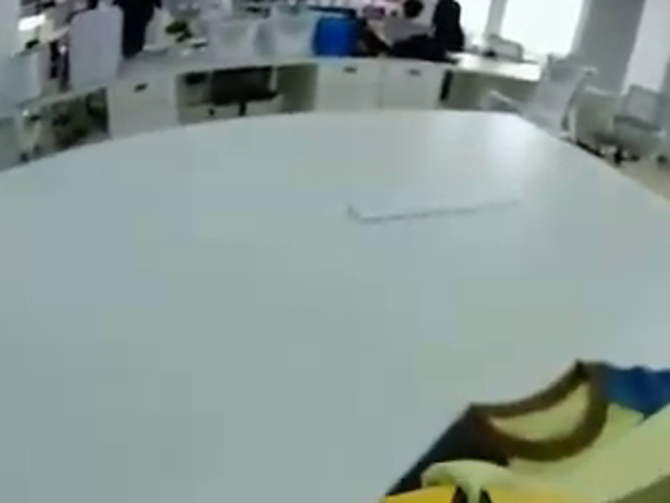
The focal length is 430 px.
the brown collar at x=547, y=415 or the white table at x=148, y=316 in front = the brown collar
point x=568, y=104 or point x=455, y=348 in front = point x=455, y=348
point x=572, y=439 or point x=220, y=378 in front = point x=572, y=439
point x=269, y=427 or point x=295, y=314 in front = point x=269, y=427
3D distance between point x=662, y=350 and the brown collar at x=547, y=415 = 0.19 m
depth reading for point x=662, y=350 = 0.35 m
